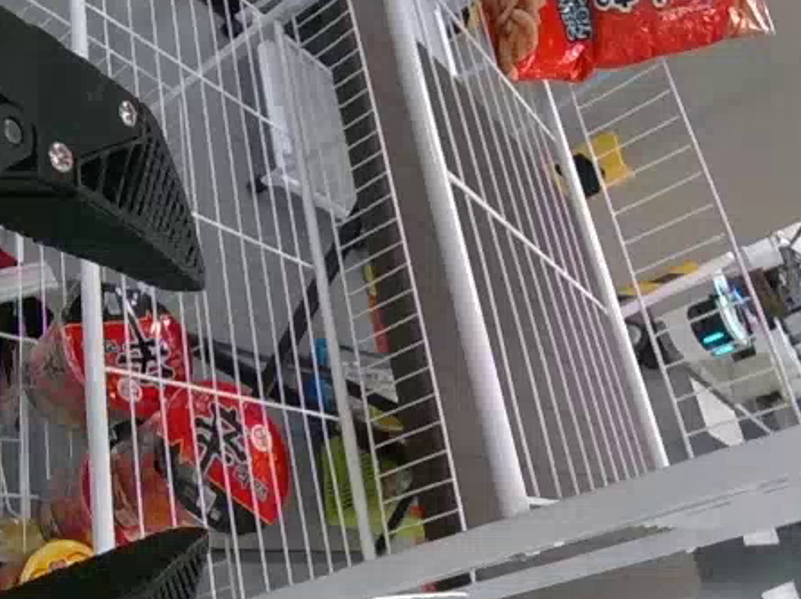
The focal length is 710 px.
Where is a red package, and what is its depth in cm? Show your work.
Location: (553, 27)
Endpoints: (488, 29), (773, 29)
Span in pixels = 773 − 488 = 285 px
Physical span ≈ 21.2 cm
Depth = focal length × physical span ÷ span in pixels = 710 × 21.2 ÷ 285 = 52.8 cm
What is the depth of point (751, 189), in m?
1.944
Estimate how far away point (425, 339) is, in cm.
34.9
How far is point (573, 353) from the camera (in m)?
0.437
